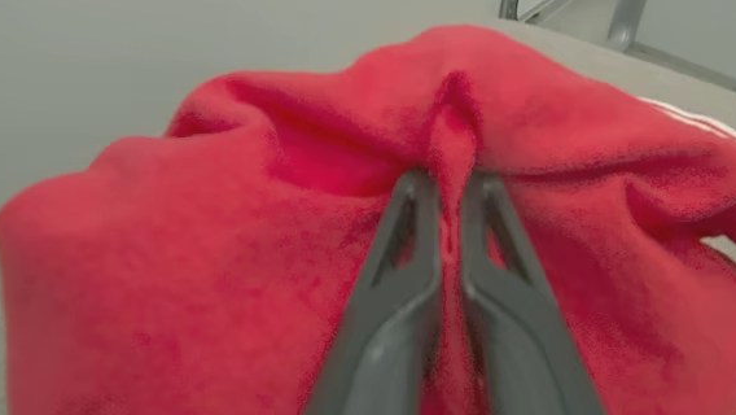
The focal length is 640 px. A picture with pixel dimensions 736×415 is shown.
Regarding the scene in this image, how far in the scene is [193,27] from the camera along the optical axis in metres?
0.65

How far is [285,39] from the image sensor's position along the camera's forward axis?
73.9 centimetres

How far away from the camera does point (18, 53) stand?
536mm

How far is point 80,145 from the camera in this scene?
62.0 centimetres

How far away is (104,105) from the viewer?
2.029 ft

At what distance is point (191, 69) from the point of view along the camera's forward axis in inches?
26.31

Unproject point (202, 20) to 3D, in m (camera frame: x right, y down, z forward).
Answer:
(-0.164, -0.188, 0.649)

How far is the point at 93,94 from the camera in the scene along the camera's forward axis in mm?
605

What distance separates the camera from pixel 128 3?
0.58 meters

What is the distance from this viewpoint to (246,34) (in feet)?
2.29
